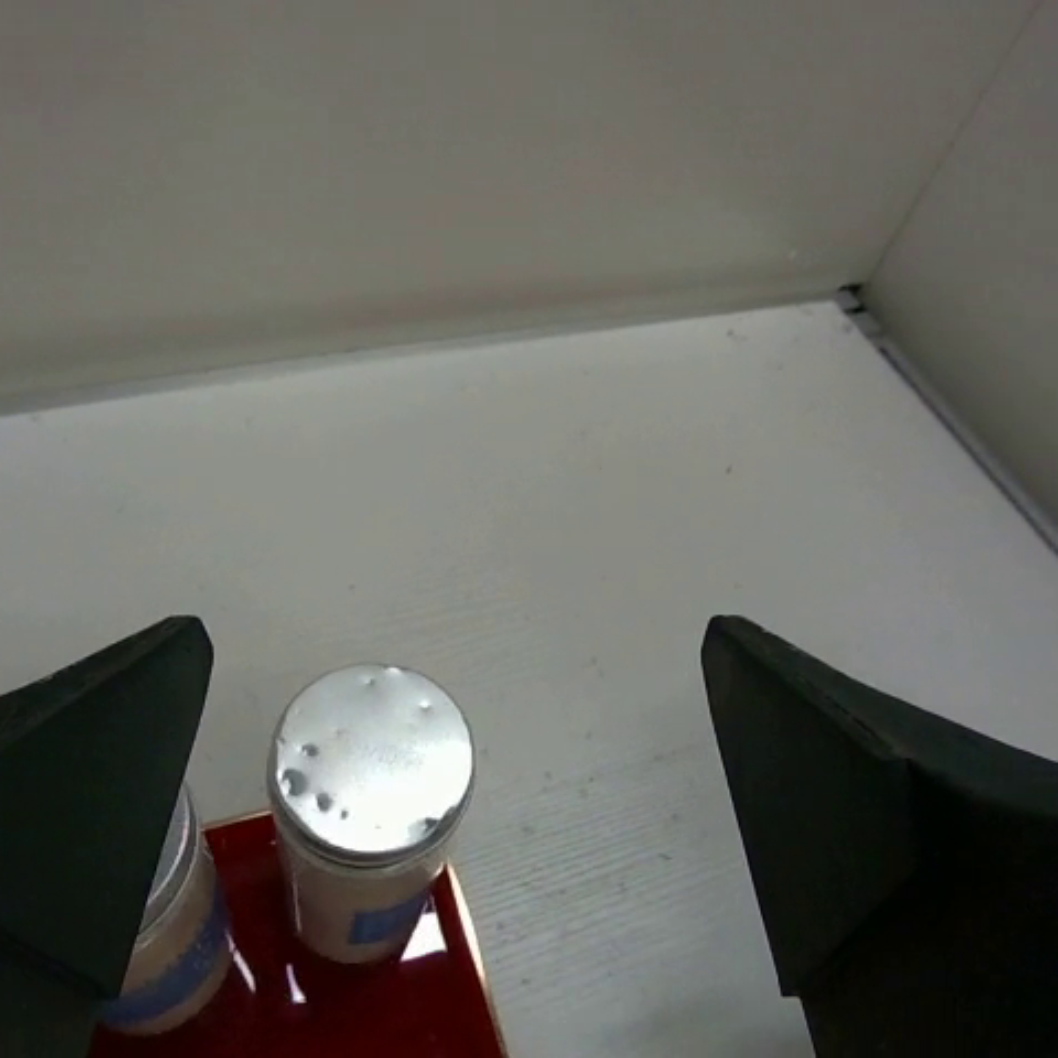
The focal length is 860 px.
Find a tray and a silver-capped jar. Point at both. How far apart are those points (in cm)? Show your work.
Tray: pixel (419, 1003), depth ≈ 33.8 cm
Silver-capped jar: pixel (371, 748), depth ≈ 24.1 cm
Difference in the image plane ≈ 12.5 cm
Depth difference = 33.8 − 24.1 = 9.7 cm
Distance = √(difference in the image plane² + depth difference²) = √(12.5² + 9.7²) = 15.8 cm
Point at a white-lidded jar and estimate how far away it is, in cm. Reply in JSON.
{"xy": [179, 959], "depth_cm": 25.5}
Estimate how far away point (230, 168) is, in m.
0.44
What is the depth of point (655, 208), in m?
0.57
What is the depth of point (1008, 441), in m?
0.62
